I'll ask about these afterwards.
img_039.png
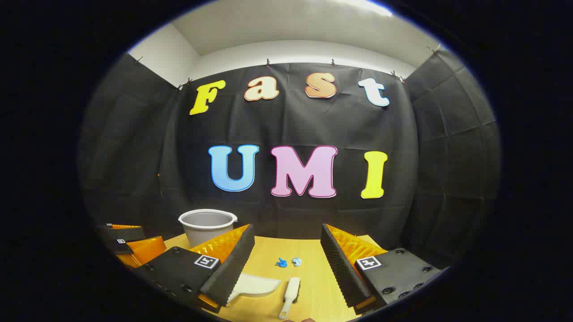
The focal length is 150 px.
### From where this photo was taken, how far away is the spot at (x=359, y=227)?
746 mm

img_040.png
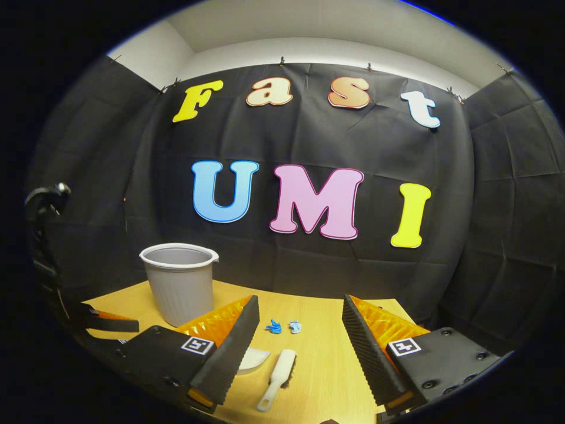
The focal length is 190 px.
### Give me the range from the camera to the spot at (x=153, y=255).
454 mm

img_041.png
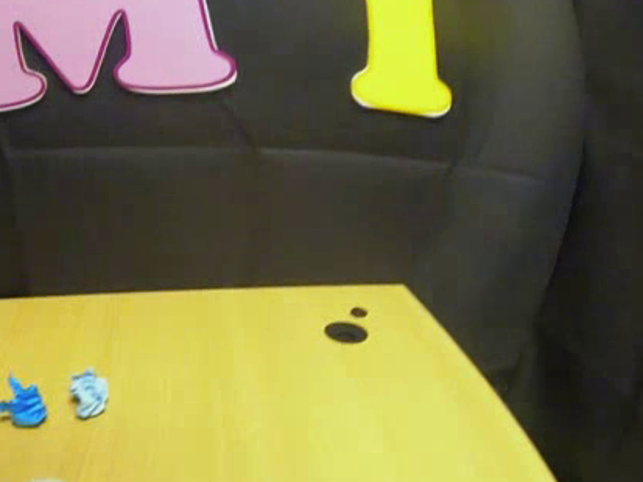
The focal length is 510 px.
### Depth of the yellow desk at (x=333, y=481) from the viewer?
383 mm

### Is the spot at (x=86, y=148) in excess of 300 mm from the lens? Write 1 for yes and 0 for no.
1

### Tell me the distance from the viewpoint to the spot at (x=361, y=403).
506 mm

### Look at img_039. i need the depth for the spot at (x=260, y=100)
853 mm

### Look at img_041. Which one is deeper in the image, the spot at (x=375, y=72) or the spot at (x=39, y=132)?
the spot at (x=375, y=72)

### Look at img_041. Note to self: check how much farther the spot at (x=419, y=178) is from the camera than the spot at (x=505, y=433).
280 mm

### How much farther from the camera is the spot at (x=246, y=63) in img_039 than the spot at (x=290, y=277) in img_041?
180 mm

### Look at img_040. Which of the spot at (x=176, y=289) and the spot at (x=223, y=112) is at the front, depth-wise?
the spot at (x=176, y=289)

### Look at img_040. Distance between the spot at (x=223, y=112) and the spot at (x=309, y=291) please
1096 mm

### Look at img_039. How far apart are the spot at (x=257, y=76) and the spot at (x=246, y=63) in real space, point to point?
315 mm

